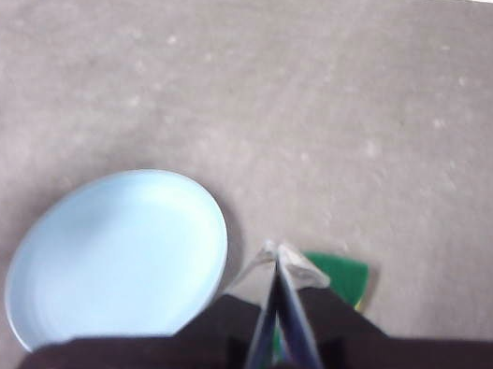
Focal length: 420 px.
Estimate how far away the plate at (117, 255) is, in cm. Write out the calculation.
Actual span ≈ 19.7 cm
Edge pixels: (9, 269), (227, 244)
Span in pixels = √((227 - 9)² + (269 - 244)²) = 219 px
Depth = focal length · actual span / span in pixels = 420 · 19.7 / 219 = 37.8 cm
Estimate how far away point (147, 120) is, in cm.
53.0
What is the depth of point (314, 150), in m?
0.473
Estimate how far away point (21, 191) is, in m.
0.473
